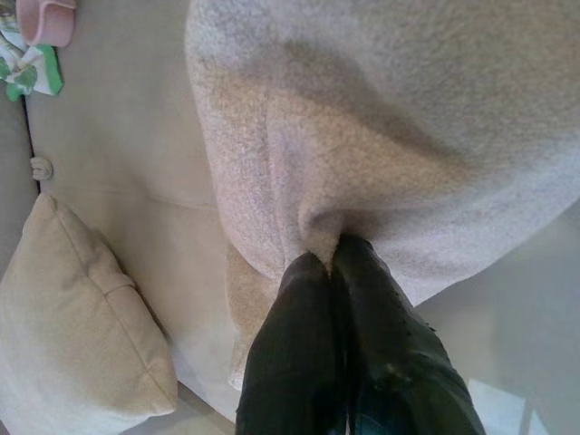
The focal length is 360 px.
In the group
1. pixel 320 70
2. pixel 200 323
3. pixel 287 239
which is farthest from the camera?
pixel 200 323

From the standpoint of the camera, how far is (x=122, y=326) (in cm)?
40.7

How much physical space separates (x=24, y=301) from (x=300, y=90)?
1.529 ft

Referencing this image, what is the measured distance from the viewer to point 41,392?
413mm

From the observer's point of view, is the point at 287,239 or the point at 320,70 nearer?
the point at 320,70

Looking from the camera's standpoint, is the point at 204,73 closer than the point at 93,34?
Yes

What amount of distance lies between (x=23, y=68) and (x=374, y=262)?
0.644 m

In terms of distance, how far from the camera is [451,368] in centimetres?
6.2

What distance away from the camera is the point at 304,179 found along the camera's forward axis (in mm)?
79

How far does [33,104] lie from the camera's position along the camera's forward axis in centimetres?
58.1

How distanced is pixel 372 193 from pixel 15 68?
65.8cm

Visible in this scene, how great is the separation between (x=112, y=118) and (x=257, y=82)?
16.80 inches

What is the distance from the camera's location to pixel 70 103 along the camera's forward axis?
0.495m

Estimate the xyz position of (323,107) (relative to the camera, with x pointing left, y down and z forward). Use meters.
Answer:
(-0.007, -0.022, 0.071)

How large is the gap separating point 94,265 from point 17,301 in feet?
0.301

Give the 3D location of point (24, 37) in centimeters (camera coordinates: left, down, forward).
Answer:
(33.4, -23.1, 45.7)

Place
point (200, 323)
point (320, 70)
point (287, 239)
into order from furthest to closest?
point (200, 323), point (287, 239), point (320, 70)

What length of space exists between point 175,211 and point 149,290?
129mm

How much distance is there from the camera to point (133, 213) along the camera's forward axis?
0.455 meters

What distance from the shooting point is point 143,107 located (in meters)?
0.394

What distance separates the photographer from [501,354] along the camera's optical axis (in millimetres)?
252

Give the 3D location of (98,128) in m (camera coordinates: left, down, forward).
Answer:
(0.245, -0.118, 0.464)

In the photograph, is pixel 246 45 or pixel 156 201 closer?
pixel 246 45
